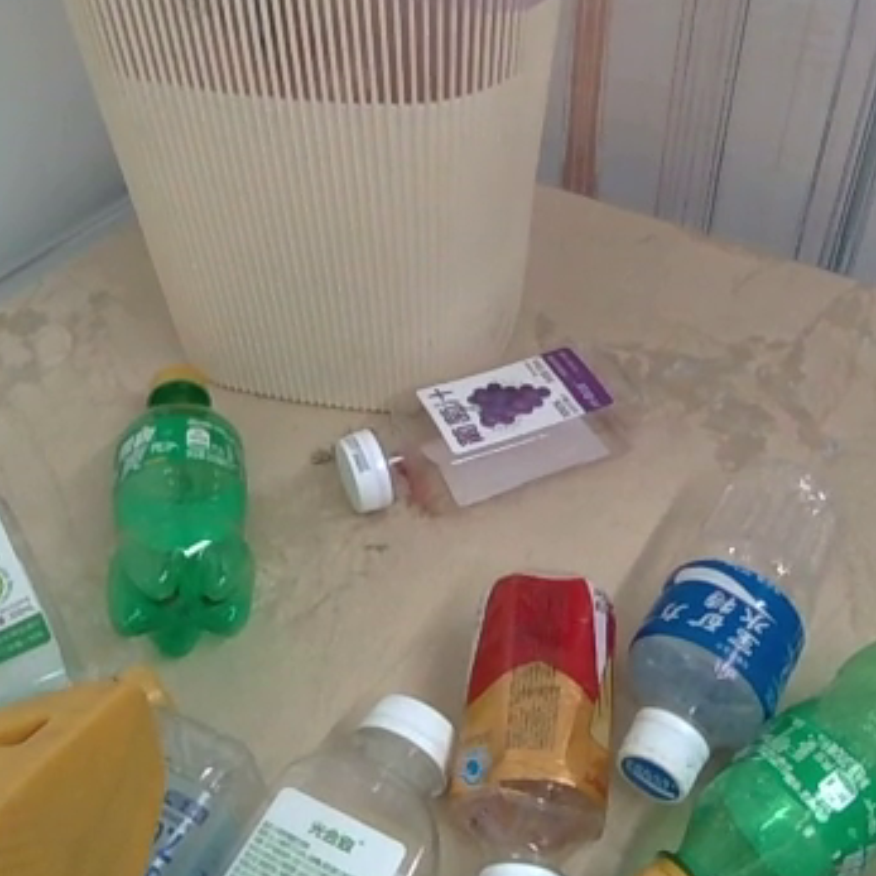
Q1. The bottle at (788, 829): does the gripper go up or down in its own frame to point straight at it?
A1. down

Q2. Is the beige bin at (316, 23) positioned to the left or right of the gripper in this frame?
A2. left

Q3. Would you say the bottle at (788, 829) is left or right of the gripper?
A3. right

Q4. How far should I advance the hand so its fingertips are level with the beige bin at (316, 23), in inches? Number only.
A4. 14.0

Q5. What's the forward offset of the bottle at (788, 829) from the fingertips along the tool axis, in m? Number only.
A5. 0.162

